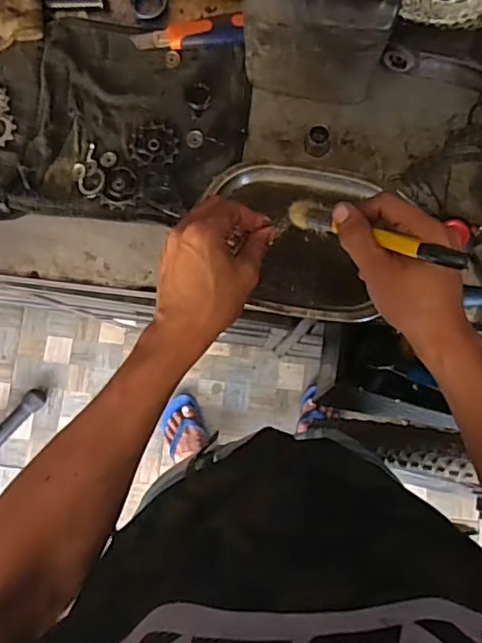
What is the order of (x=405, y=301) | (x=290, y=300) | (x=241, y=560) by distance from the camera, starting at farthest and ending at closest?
(x=290, y=300), (x=405, y=301), (x=241, y=560)

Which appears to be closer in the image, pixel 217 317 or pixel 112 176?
pixel 217 317

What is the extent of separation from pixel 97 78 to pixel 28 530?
0.449 meters

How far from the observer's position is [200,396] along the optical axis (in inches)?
54.44

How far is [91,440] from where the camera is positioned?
0.399 meters

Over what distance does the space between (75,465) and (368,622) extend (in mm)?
225

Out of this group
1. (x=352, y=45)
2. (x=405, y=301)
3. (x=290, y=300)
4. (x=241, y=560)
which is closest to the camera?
(x=241, y=560)

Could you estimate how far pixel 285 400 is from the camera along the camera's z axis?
4.538ft

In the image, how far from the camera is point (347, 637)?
24.8 centimetres

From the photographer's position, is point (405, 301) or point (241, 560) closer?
point (241, 560)

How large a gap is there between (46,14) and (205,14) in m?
0.167

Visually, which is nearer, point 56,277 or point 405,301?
point 405,301

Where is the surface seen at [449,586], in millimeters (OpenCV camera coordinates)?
(107, 135, 286)

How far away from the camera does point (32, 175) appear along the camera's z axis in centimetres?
58.0

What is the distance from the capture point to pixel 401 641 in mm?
237

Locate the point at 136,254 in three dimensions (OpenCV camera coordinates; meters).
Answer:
(-0.107, -0.070, 0.581)

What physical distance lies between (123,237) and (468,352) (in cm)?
35.6

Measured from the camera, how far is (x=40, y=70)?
59.2 cm

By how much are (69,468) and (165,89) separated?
1.315 feet

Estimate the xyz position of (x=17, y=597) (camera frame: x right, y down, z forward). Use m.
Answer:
(-0.138, 0.171, 0.365)

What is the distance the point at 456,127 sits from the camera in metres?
0.577

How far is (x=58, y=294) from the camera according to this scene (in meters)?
0.719

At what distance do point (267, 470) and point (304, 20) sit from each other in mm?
361
